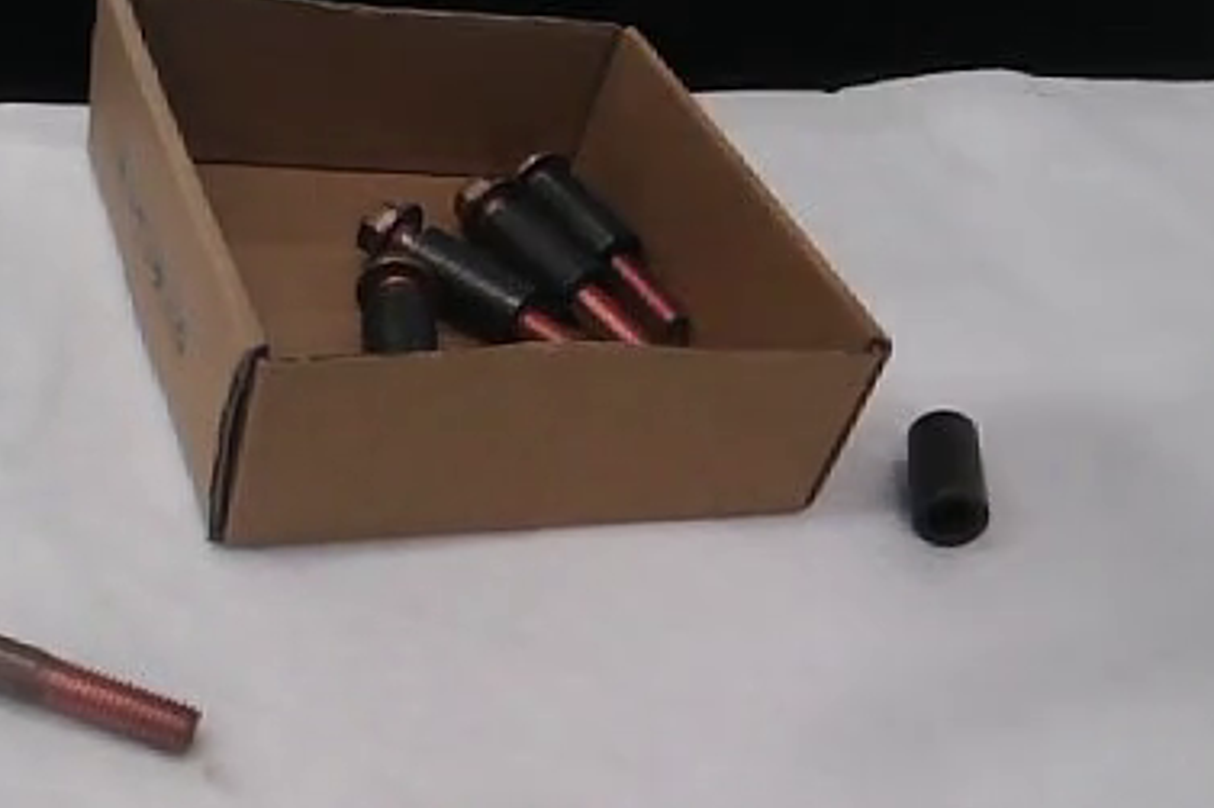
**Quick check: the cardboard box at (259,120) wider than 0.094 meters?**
yep

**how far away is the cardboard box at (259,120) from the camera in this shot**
0.432 meters

